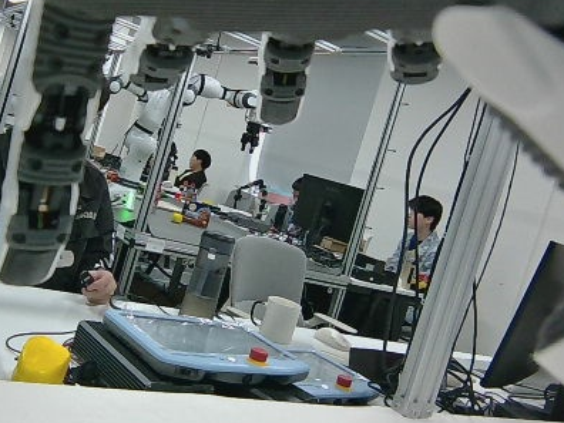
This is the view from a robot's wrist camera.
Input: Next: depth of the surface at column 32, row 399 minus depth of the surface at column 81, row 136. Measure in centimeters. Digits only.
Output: 52.1
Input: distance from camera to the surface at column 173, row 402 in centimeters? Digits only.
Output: 78.4
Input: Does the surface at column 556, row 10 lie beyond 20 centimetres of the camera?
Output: no
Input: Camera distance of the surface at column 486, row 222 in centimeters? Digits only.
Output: 100.9
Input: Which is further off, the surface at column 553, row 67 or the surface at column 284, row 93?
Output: surface at column 284, row 93
